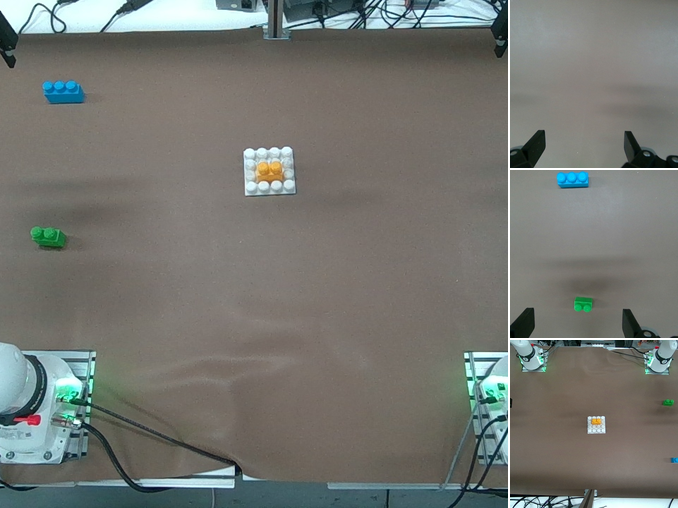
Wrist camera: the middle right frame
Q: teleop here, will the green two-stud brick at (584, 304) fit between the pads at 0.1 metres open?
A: Yes
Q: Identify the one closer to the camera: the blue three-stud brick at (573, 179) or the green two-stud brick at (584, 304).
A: The blue three-stud brick
